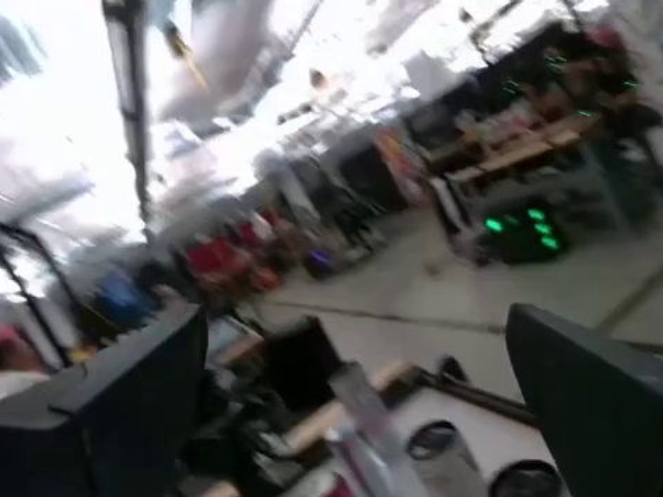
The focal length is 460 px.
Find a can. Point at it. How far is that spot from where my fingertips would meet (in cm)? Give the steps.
Where the fingertips would meet: pixel (362, 330), depth ≈ 10.9 cm
Can: pixel (439, 454), depth ≈ 41.5 cm
Ahead = object depth - fingertip depth = 41.5 - 10.9 = 30.6 cm
Right of the fingertips ≈ 10.1 cm
Down from the fingertips ≈ 16.6 cm
Straight-line distance = √(ahead² + right² + down²) = √(30.6² + 10.1² + 16.6²) = 36.2 cm
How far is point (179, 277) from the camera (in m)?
4.281
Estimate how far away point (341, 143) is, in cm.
437.0
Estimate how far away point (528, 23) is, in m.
3.059
